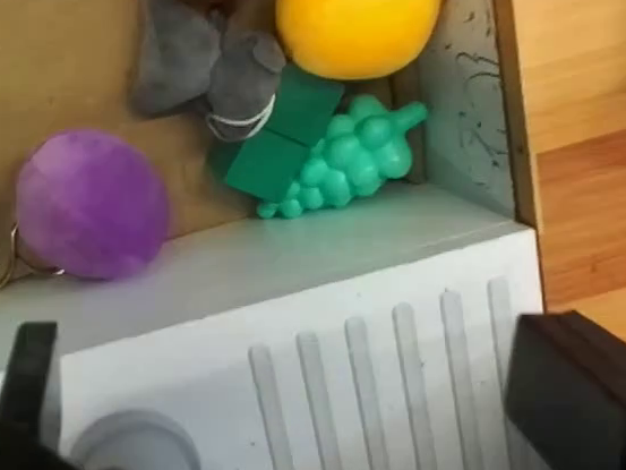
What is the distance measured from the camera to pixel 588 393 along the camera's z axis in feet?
0.44

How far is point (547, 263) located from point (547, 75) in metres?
0.07

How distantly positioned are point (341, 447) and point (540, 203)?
11.8 centimetres

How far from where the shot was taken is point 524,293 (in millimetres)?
333

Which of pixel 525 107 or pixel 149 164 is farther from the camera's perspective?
pixel 149 164

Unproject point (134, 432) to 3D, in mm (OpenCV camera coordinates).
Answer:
(-64, 71, 292)

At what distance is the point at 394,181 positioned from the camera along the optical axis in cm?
40.6

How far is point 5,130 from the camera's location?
352 millimetres

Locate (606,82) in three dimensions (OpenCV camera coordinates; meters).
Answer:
(0.101, -0.054, 0.323)

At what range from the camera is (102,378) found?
0.30 m

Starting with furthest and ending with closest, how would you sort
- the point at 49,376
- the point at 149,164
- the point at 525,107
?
the point at 149,164, the point at 525,107, the point at 49,376

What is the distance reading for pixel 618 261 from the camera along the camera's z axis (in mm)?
342

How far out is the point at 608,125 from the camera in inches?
12.87

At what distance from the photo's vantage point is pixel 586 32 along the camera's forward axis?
0.32m

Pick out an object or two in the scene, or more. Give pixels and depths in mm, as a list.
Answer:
- purple plush toy (94, 205): 336 mm

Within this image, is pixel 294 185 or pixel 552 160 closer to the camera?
pixel 552 160

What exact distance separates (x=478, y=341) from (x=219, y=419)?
0.338 feet

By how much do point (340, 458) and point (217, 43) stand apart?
17.2cm
